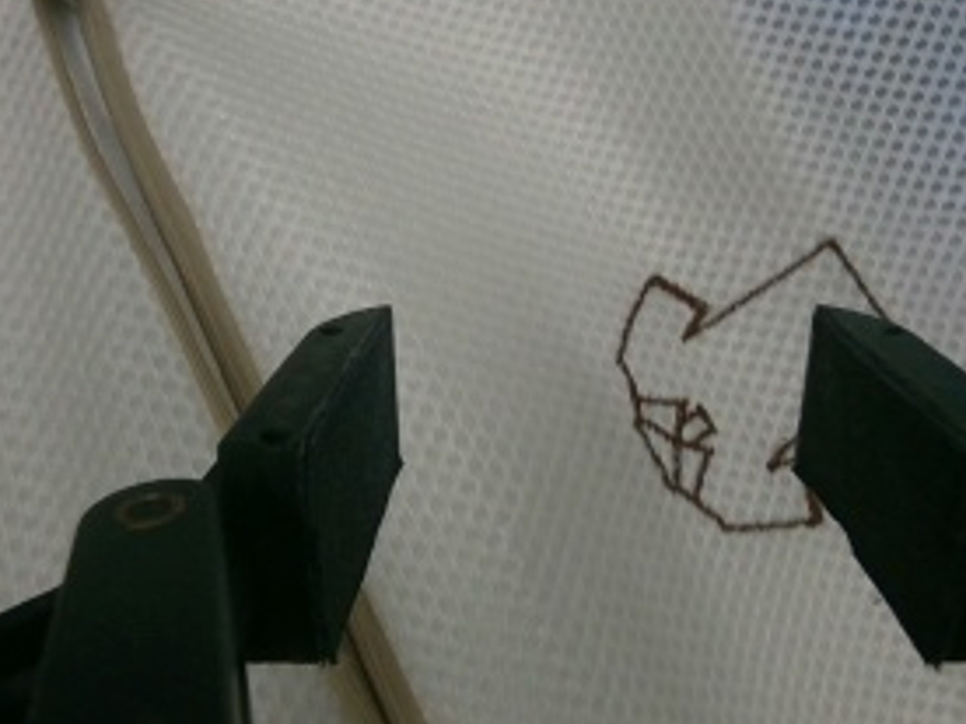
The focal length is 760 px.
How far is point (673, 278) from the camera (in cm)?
16.9
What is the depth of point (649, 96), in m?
0.17
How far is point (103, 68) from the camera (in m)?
0.16
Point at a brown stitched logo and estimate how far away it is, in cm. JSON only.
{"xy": [712, 372], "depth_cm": 16.4}
